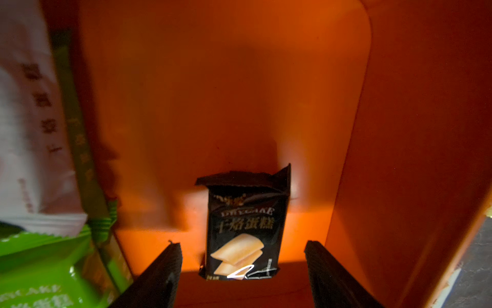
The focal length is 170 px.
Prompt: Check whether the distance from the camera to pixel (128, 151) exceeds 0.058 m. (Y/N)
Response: Y.

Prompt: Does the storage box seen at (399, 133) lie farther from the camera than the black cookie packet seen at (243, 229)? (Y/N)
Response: N.

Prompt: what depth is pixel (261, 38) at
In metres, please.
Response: 0.08 m.

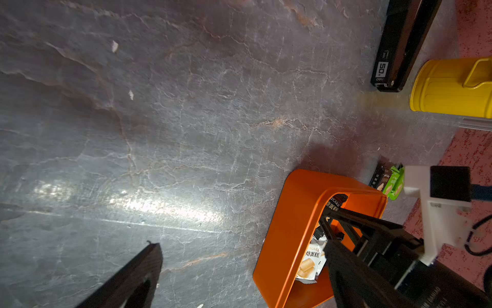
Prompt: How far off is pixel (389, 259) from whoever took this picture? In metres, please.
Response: 0.17 m.

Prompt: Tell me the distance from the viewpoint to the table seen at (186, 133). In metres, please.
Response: 0.15 m.

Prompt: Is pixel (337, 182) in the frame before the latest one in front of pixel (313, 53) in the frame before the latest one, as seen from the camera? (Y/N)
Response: N.

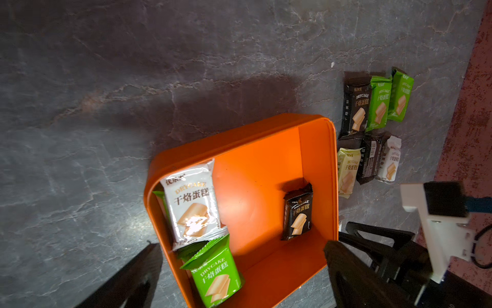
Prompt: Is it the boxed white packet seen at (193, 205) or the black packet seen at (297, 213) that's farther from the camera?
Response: The black packet.

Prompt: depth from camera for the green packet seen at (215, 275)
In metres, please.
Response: 0.18 m.

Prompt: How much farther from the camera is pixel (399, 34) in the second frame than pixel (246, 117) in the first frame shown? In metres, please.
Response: 0.14 m.

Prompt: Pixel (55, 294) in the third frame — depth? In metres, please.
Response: 0.15 m.

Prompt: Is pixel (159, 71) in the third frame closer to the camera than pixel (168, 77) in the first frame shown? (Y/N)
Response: N.

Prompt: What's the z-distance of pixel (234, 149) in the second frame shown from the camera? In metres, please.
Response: 0.18 m.

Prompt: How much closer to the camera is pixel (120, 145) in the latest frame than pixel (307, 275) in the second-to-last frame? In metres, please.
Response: 0.13 m.

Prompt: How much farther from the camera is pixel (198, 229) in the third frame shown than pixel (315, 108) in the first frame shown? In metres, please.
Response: 0.07 m.

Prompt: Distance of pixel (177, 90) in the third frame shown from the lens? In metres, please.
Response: 0.16 m.

